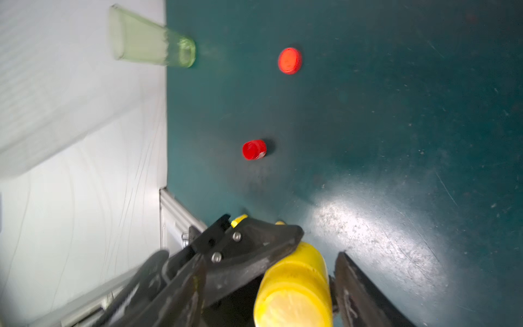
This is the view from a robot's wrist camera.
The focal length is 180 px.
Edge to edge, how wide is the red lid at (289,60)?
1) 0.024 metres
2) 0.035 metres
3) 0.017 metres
2
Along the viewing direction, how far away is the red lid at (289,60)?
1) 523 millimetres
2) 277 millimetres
2
